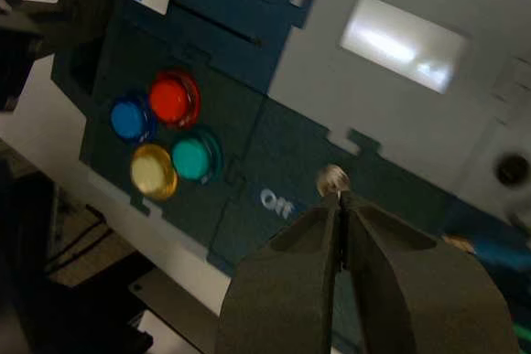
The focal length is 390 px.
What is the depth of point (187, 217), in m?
0.227
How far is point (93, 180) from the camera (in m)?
0.250
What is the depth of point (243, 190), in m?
0.209
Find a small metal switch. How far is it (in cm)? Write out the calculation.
Pixel: (332, 180)
Edges: (316, 182), (347, 175)
Span in pixels = sqrt((347 - 316)**2 + (182 - 175)**2) = 32 px
Actual span ~ 1.6 cm
Depth = focal length * actual span / span in pixels = 390 * 1.6 / 32 = 19.5 cm
